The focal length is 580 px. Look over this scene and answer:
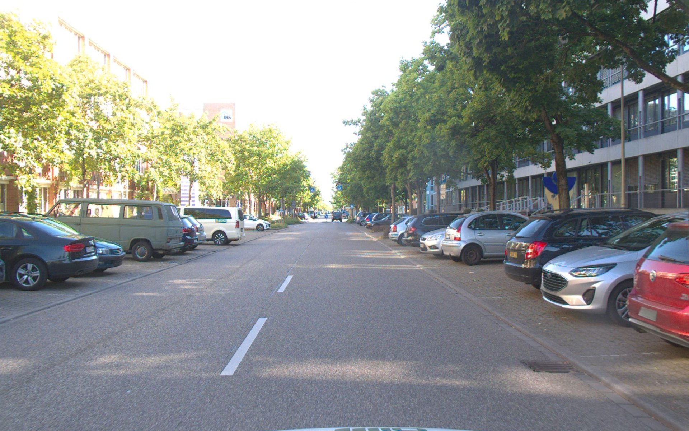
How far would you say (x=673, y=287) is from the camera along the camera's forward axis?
222 inches

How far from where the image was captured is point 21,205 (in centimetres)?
3194

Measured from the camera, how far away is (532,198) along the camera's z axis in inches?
1971

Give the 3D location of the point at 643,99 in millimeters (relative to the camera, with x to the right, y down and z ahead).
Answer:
(17836, -6532, 35217)

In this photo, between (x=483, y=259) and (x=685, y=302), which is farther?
(x=483, y=259)

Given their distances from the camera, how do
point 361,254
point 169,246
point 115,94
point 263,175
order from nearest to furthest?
1. point 169,246
2. point 361,254
3. point 115,94
4. point 263,175

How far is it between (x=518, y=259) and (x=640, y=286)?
4201 mm

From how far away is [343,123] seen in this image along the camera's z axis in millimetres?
46949

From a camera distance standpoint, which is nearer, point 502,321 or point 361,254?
point 502,321

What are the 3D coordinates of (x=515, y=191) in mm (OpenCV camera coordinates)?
(17116, -2032, 60087)

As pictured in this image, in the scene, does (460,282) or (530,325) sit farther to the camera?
(460,282)

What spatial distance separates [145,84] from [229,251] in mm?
36506

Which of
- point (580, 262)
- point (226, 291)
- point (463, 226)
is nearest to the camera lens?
point (580, 262)

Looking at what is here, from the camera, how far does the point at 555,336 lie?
727 cm

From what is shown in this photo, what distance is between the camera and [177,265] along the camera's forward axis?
18.2 m

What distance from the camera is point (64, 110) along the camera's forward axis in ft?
69.1

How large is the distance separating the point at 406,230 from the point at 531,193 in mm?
32074

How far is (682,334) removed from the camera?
18.0 feet

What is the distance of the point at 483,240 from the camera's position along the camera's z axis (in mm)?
17129

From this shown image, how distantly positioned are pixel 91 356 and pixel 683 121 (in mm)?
32762

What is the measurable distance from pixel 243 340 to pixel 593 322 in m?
4.71

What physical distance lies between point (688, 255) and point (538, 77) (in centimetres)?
1332

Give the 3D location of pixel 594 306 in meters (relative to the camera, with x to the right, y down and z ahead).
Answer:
(3.30, 1.22, 7.83)
